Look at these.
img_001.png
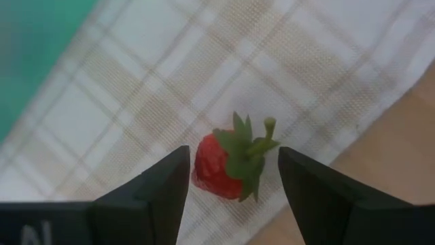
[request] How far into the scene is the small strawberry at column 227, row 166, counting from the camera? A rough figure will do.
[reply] 0.10 meters
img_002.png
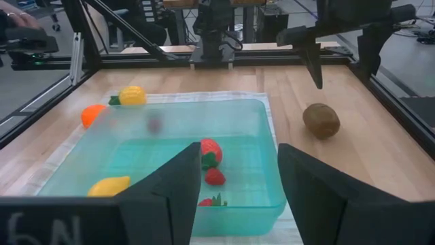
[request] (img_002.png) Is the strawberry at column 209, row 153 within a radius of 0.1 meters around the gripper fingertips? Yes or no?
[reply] no
